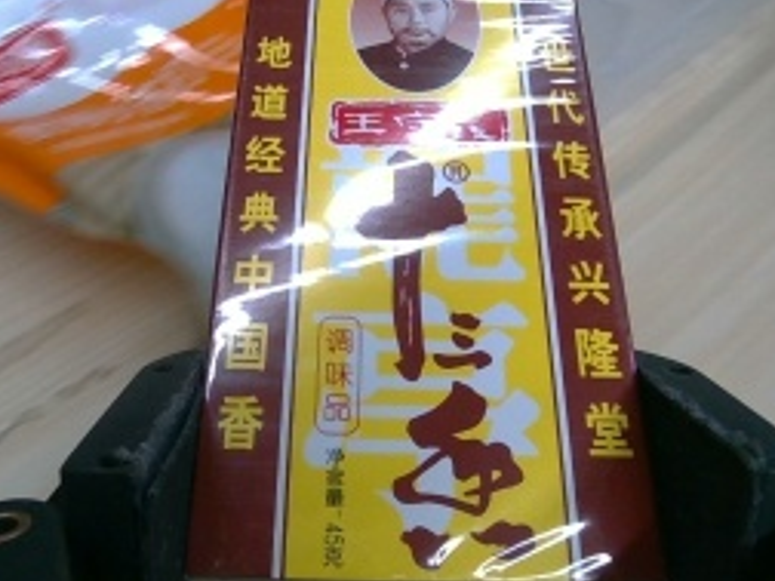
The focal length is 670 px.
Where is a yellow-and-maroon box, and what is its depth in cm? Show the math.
Pixel: (422, 293)
Edge pixels: (213, 287), (622, 287)
Size in the image = 622 − 213 = 409 px
True size ≈ 5.4 cm
Distance from the camera = focal length × true size ÷ size in the image = 670 × 5.4 ÷ 409 = 8.8 cm
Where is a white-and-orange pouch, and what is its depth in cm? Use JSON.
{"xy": [41, 93], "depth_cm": 21.9}
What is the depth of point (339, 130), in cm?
10.0
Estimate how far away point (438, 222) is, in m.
0.092
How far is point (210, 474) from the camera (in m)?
0.079
